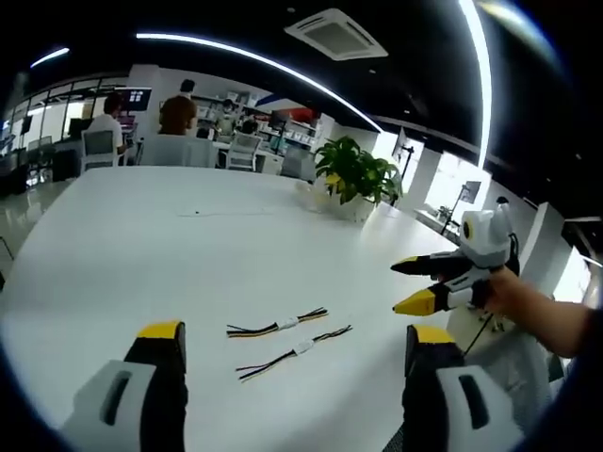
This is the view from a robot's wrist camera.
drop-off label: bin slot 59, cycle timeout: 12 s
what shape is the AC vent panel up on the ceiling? The ceiling vent panel is roughly square, with four sides.
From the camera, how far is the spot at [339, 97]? Approx. 438.2 cm
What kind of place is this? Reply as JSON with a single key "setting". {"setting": "office"}
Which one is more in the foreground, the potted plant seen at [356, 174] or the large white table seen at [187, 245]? The large white table
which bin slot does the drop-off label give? The drop-off label gives bin slot 59.
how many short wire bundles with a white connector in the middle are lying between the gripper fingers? There are two of them.
